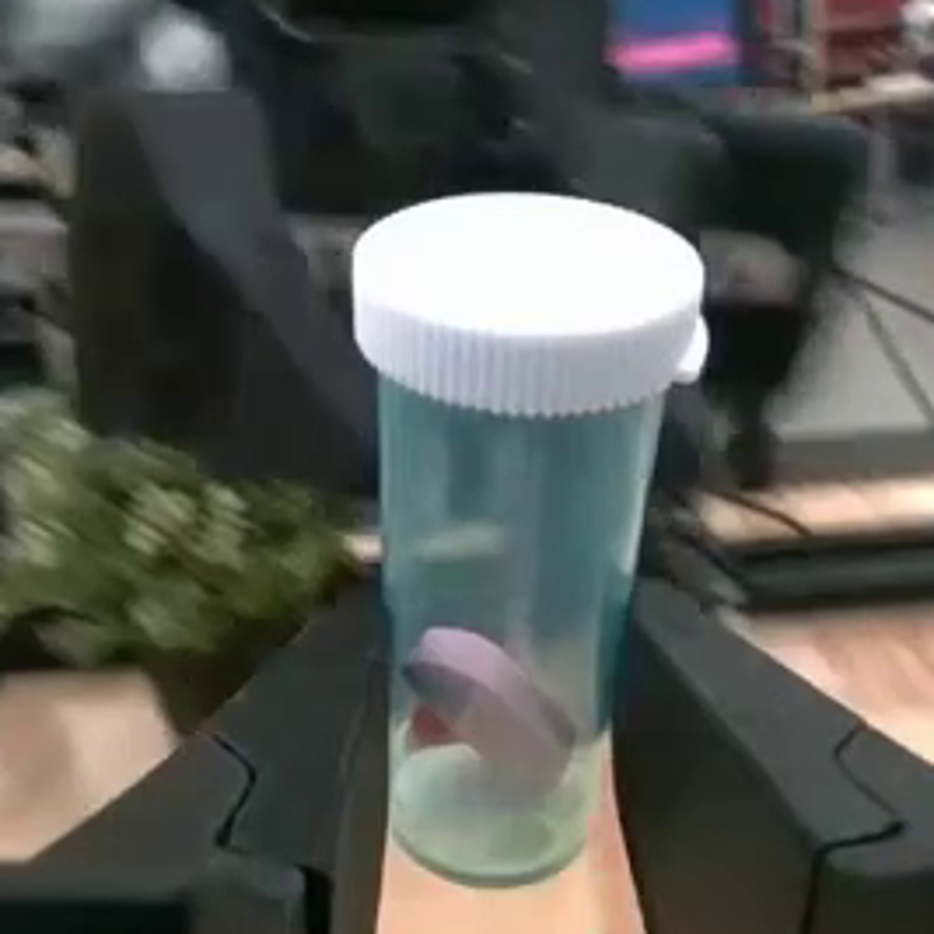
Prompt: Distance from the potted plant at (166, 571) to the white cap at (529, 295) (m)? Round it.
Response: 0.41 meters

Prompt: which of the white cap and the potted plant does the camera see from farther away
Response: the potted plant

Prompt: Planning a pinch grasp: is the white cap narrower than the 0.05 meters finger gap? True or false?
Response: true

